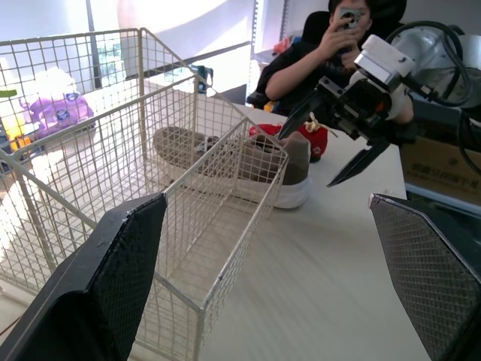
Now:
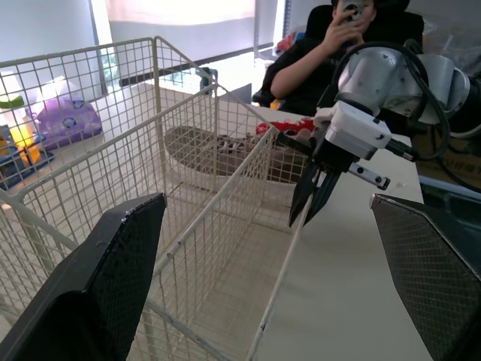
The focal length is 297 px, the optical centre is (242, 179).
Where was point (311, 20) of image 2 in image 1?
[308, 25]
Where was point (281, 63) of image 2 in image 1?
[276, 65]
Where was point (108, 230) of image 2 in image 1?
on the gripper
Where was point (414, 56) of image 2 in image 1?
moved
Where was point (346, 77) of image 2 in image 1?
moved
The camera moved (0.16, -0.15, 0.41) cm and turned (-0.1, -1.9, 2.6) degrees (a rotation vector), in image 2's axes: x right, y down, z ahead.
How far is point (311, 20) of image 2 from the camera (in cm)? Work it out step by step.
Match in image 1: (308, 25)
Lens distortion: small
Corrected for the turn = (308, 25) rotated by (0.1, 1.9, -2.6) degrees = (311, 20)
Shift in x = 311 − 311 = 0 px, too small to triangulate
Depth ≈ 129.4 cm
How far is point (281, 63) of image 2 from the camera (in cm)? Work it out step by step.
Match in image 1: (276, 65)
Lens distortion: small
Corrected for the turn = (276, 65) rotated by (0.1, 1.9, -2.6) degrees = (281, 62)
Shift in y = 62 − 63 = -1 px, too small to triangulate
Depth ≈ 119.1 cm
